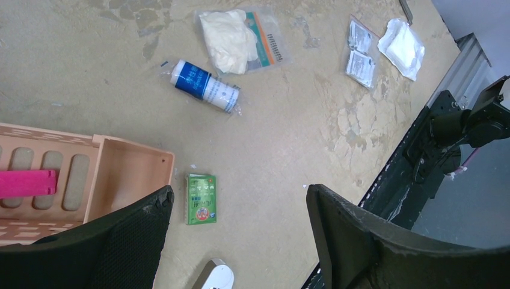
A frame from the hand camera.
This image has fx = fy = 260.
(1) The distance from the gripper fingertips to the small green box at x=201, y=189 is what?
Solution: 16.8 cm
